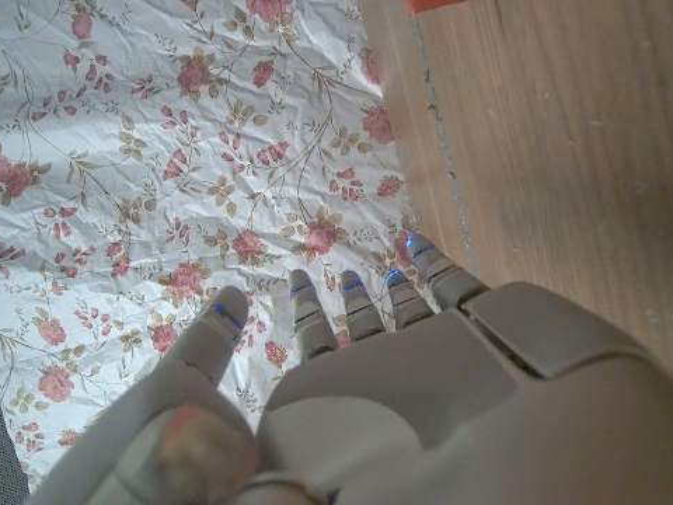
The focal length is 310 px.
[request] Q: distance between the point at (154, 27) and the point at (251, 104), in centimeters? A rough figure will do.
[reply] 20 centimeters
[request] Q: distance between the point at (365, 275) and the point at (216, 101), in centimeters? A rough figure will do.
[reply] 37 centimeters
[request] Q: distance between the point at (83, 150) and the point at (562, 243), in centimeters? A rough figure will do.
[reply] 72 centimeters
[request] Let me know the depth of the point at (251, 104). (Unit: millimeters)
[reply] 550 millimeters
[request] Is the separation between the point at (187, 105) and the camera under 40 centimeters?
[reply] No
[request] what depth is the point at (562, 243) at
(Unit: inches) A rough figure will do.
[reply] 6 inches
